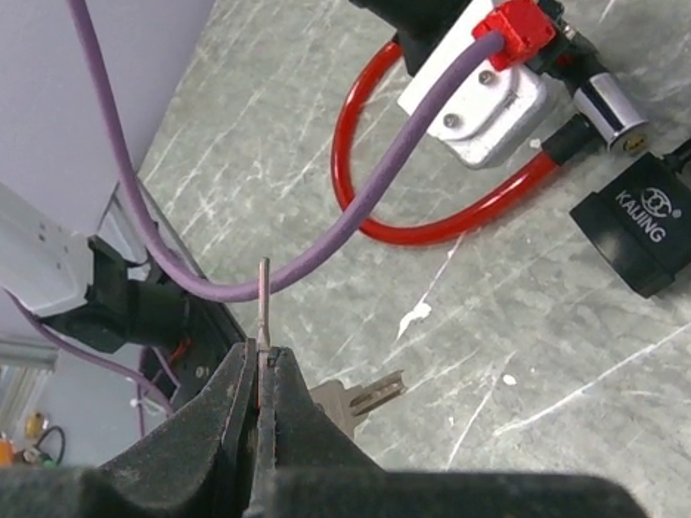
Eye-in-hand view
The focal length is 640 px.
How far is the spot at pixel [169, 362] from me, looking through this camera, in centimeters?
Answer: roughly 62.7 centimeters
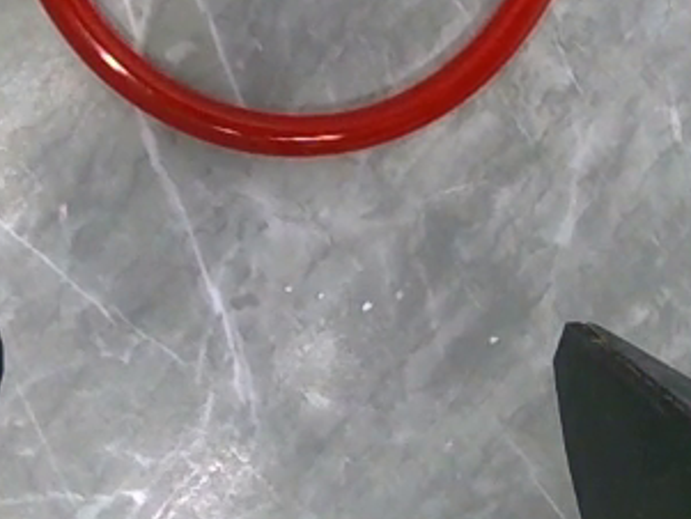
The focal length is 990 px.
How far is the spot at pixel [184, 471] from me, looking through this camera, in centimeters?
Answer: roughly 31.7 centimeters
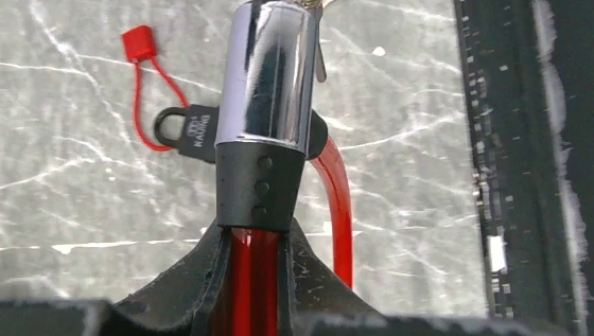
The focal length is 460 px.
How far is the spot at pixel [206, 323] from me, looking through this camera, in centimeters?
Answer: roughly 6.8 centimeters
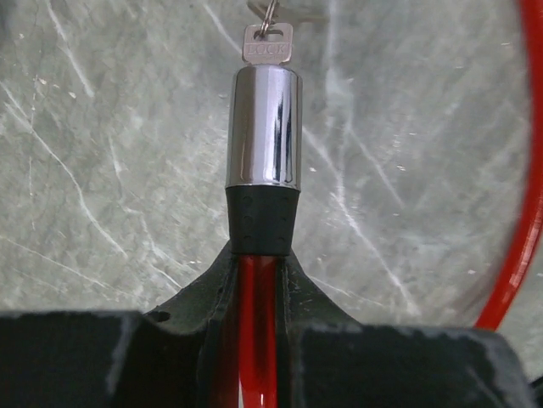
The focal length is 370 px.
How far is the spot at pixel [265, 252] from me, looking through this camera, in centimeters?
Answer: roughly 11.1 centimeters
